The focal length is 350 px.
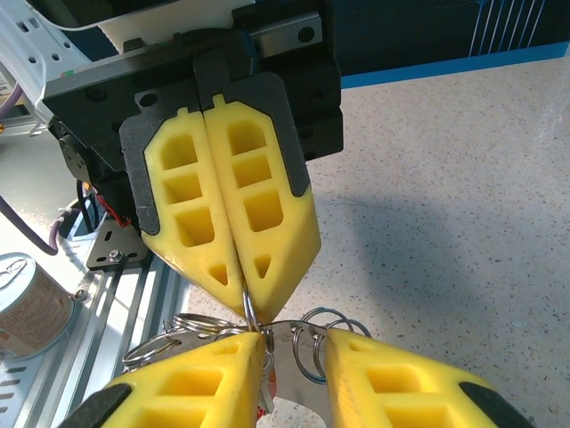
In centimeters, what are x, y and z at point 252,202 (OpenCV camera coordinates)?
(-1.0, -0.4, 10.1)

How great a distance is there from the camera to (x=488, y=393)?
0.197 feet

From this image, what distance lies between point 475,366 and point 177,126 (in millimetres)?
273

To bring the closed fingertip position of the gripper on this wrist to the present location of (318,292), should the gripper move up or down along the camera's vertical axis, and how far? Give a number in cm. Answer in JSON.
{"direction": "down", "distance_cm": 3.5}

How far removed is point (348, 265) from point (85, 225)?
33.1 centimetres

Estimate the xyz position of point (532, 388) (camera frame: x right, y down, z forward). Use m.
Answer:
(0.176, 0.122, 0.247)

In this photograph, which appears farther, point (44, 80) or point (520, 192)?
point (520, 192)

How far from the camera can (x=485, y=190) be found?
0.391 metres

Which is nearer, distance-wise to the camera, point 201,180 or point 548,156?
point 201,180

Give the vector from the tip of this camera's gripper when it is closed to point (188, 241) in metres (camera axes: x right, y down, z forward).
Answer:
(-0.031, -0.028, 0.011)

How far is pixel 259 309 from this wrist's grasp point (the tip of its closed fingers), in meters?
0.013

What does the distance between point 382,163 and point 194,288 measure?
0.276 metres

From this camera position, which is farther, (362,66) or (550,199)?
(362,66)

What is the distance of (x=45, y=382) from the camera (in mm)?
293

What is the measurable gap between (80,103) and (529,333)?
33.2 cm

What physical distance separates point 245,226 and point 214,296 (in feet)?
0.070

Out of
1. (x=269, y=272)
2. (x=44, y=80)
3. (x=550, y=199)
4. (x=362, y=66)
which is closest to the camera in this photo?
(x=269, y=272)

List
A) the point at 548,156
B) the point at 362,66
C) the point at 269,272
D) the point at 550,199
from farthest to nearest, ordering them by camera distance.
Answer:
the point at 362,66, the point at 548,156, the point at 550,199, the point at 269,272

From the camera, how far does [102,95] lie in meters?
0.119

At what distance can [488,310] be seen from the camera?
0.956 feet

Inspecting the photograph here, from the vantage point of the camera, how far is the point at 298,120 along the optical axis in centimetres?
14.9

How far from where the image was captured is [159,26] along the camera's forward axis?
0.376 feet

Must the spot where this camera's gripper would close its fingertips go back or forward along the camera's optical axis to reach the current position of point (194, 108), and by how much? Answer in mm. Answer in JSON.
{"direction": "forward", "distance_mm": 17}

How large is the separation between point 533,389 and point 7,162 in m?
0.750

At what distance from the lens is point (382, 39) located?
0.625m

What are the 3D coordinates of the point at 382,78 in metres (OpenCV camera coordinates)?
(0.175, -0.252, 0.632)

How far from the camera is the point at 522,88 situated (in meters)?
0.538
